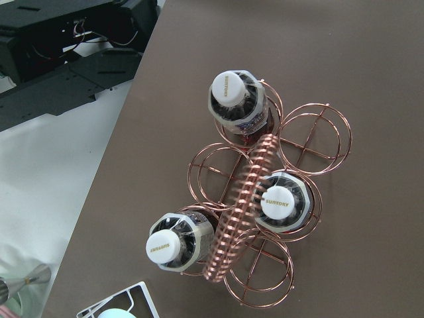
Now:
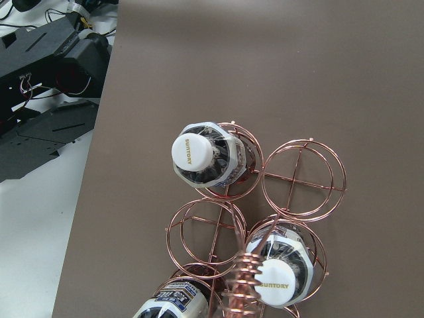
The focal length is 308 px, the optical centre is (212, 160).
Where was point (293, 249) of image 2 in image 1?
[297, 185]
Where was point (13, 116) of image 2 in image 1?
[64, 55]
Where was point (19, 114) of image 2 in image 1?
[68, 56]
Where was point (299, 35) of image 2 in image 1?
[333, 19]
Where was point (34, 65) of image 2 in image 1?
[93, 10]
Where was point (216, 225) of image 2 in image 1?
[229, 178]
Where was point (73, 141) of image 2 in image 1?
[111, 88]
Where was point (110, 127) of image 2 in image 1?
[149, 77]
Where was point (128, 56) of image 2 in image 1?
[176, 16]
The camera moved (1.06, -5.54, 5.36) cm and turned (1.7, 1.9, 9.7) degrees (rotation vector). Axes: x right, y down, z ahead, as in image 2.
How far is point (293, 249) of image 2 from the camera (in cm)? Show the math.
In image 1: (297, 185)
Lens distortion: small
Without the rotation = (297, 185) rotated by (-1.7, -1.9, -9.7) degrees = (290, 180)
Shift in y = 180 - 249 = -69 px
Pixels from centre = 180 - 160 = 20 px
Depth = (focal length * move down - pixels from centre * move ahead) / shift = (308 * (-5.54) - 20 * 5.36) / (-69) = (-1706.32 - 107.2) / (-69) = -1813.52 / (-69) = 26.3 cm
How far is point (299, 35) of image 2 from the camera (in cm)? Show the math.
In image 1: (333, 19)
Lens distortion: small
Without the rotation = (333, 19) rotated by (-1.7, -1.9, -9.7) degrees = (296, 14)
Shift in y = 14 - 35 = -21 px
Pixels from centre = 14 - 160 = -146 px
Depth = (focal length * move down - pixels from centre * move ahead) / shift = (308 * (-5.54) - (-146) * 5.36) / (-21) = (-1706.32 - (-782.56)) / (-21) = -923.76 / (-21) = 44.0 cm
